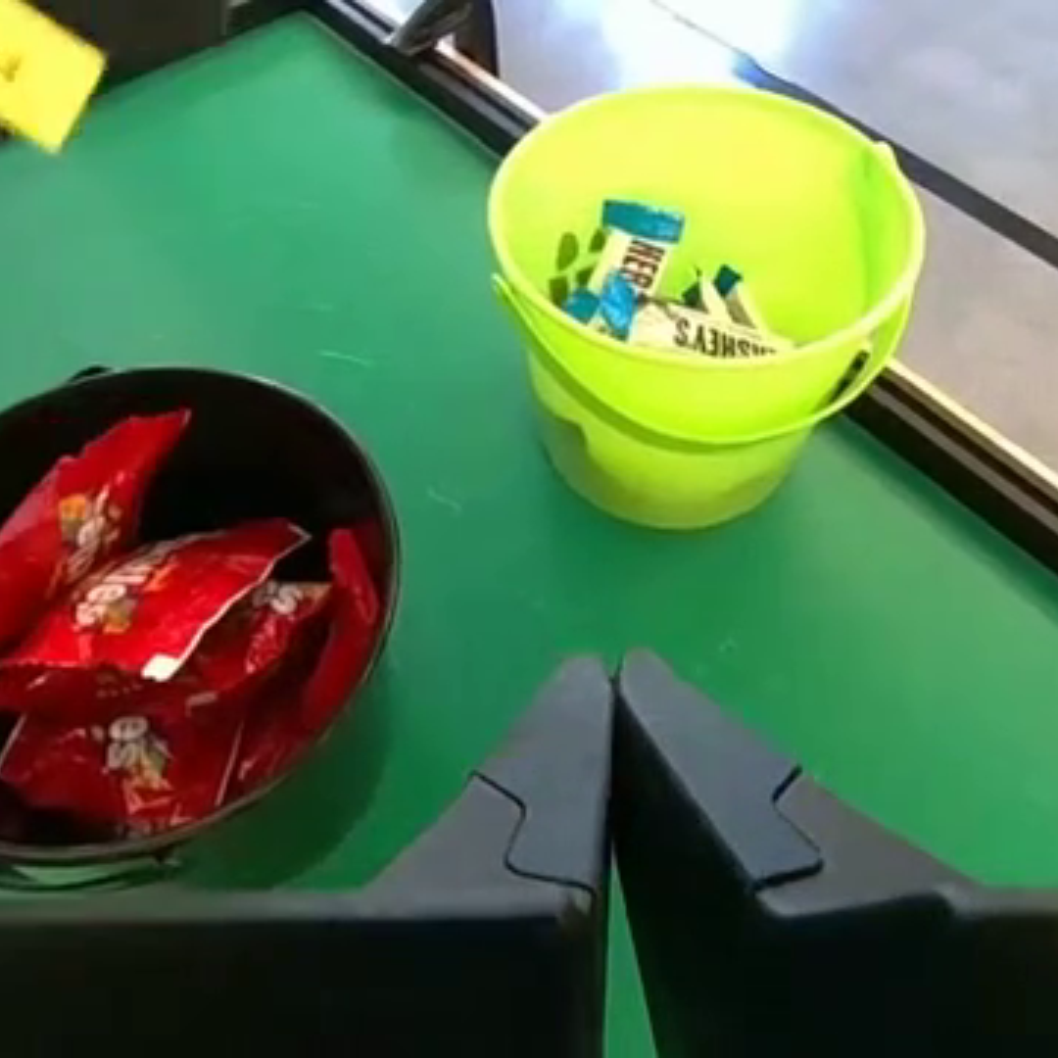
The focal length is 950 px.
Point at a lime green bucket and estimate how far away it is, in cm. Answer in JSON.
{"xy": [674, 427], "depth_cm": 31.2}
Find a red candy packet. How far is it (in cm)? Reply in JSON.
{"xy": [69, 527], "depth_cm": 27.9}
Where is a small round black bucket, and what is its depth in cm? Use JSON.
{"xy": [263, 459], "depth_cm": 29.6}
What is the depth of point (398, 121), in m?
0.547
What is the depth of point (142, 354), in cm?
44.7
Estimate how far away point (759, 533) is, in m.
0.390
